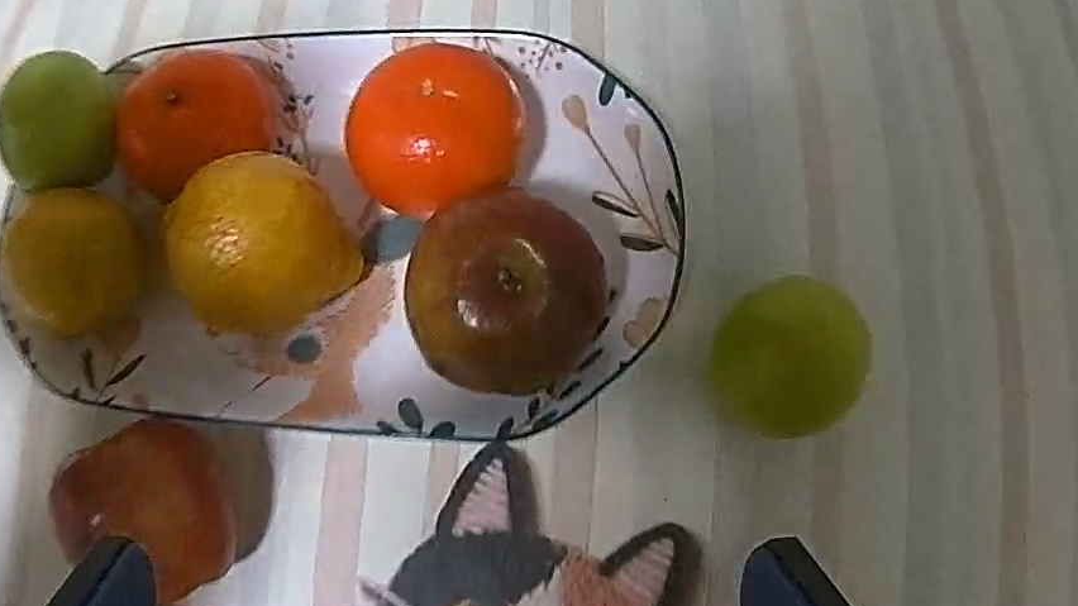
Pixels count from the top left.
Query: open gripper how much for the brown fruit at (502, 295)?
Result: Approximately 6.1 centimetres
Query: Which of these two is further from the camera: the oval patterned plate, the brown fruit at (502, 295)?
Result: The oval patterned plate
Query: Based on this photo, what's the distance between the oval patterned plate at (601, 157) and the brown fruit at (502, 295)?
Result: Approximately 9.3 centimetres
